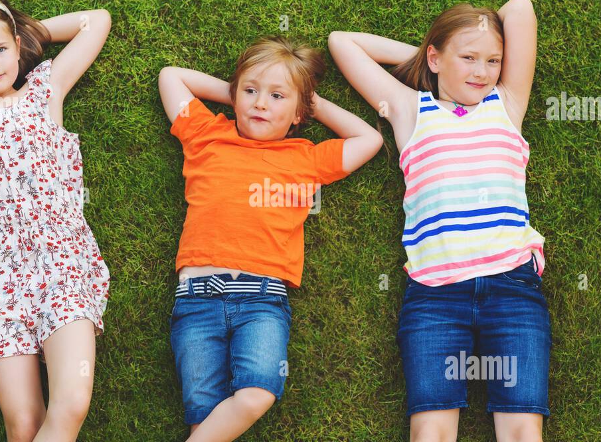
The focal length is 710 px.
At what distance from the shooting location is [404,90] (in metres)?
3.48

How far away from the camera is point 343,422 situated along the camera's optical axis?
11.0ft

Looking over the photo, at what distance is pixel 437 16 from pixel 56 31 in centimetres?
191

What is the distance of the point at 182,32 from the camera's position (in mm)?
3598

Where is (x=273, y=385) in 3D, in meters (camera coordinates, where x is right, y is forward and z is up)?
(-0.12, 3.08, -0.72)

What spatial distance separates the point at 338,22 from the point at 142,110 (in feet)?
3.58

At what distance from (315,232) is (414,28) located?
1169 mm

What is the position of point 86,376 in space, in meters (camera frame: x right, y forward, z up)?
(-0.92, 3.01, -0.67)

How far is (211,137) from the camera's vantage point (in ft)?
11.1

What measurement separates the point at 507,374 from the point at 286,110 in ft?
5.14

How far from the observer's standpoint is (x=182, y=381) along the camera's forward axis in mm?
3158

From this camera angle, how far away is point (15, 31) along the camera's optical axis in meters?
3.36

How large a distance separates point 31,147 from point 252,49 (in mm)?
1131

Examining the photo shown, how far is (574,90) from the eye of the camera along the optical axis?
3616mm

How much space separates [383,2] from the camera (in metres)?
3.65

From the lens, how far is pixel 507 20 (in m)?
3.41

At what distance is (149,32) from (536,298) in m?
2.29

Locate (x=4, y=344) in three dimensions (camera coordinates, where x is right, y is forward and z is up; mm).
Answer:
(-1274, 3013, -531)
